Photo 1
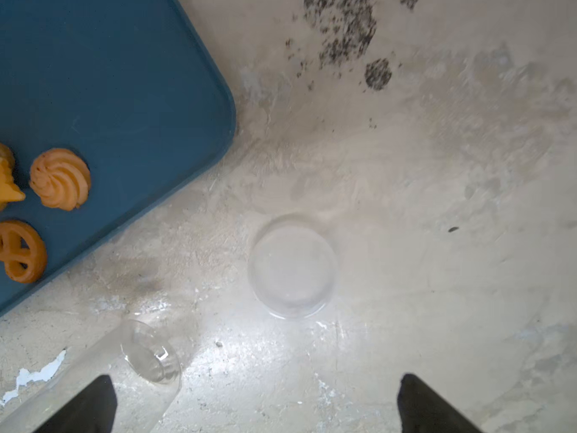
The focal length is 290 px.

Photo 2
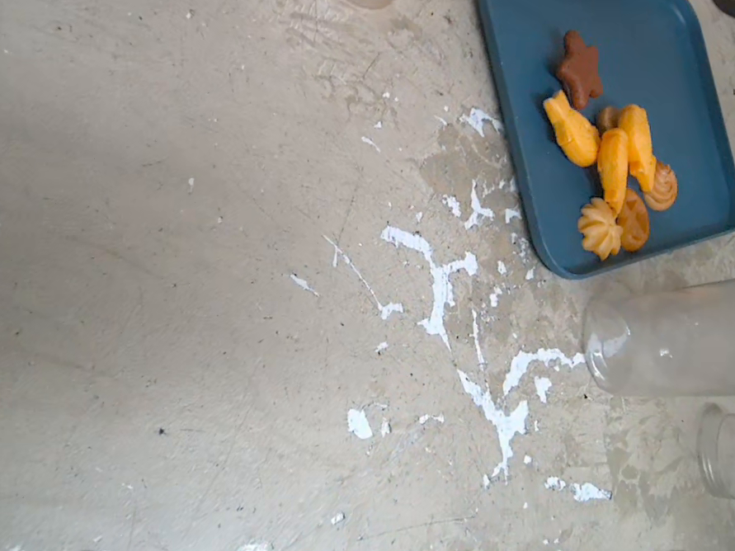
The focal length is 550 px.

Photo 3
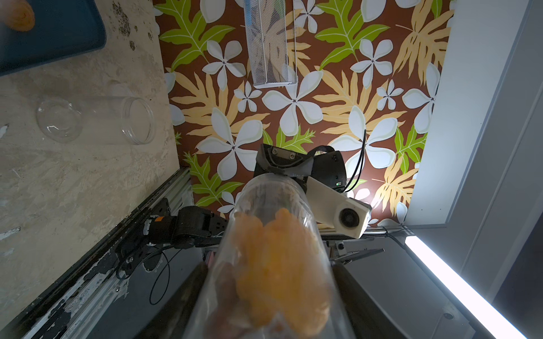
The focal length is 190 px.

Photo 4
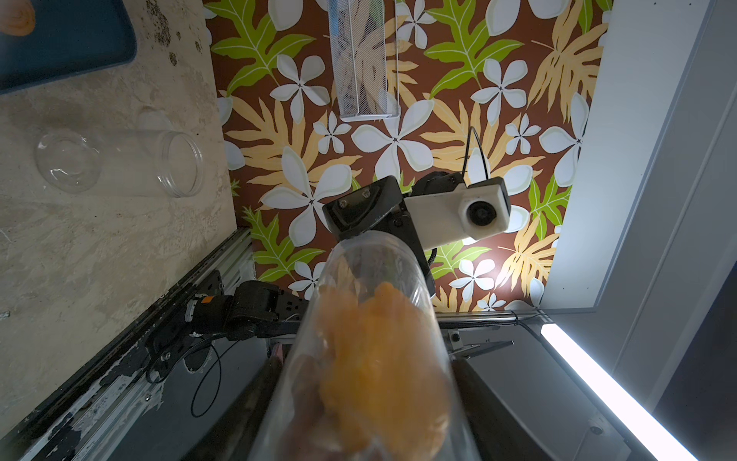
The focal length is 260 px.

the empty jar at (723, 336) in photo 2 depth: 30.7 centimeters
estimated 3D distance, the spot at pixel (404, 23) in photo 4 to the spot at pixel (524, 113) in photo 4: 37.2 centimeters
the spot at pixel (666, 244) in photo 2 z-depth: 46.1 centimeters
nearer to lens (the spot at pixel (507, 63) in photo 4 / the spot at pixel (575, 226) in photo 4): The spot at pixel (507, 63) in photo 4
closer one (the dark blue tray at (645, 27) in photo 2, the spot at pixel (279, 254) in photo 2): The spot at pixel (279, 254) in photo 2
